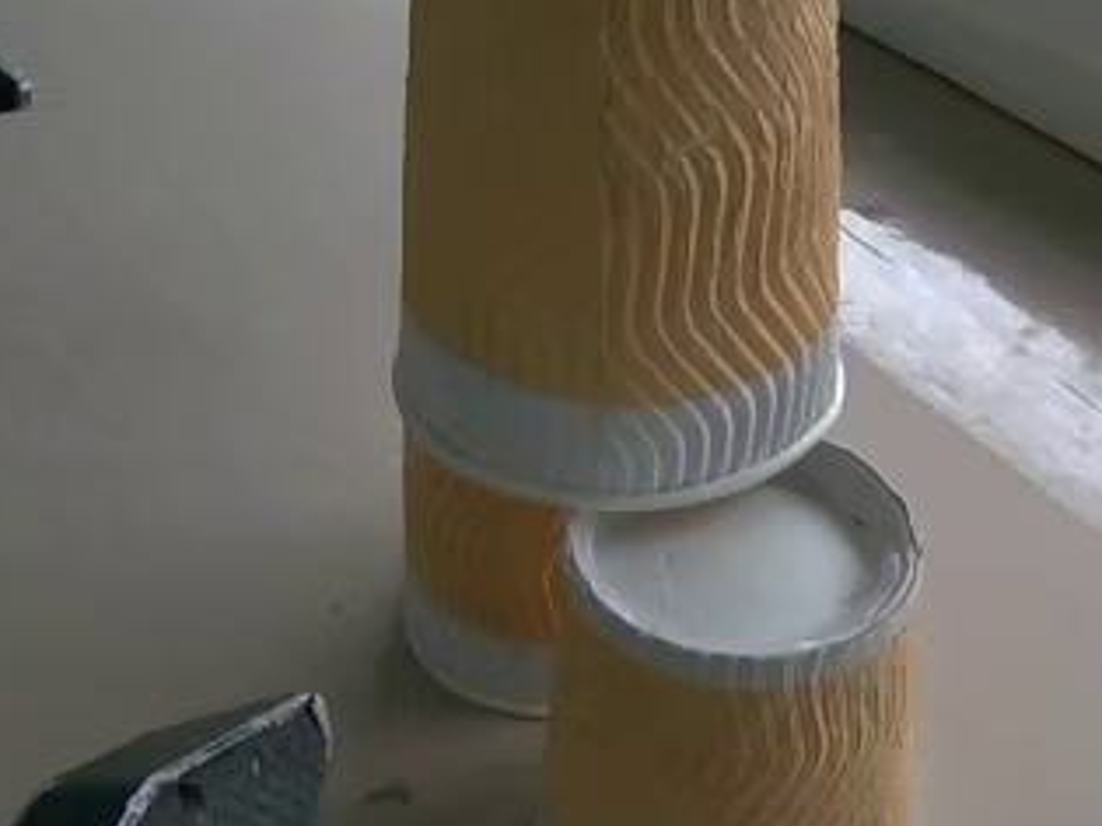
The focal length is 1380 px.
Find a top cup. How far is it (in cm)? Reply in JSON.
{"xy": [620, 75], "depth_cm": 17.7}
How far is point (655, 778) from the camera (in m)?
0.204
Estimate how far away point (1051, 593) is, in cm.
31.7
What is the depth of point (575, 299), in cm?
19.5
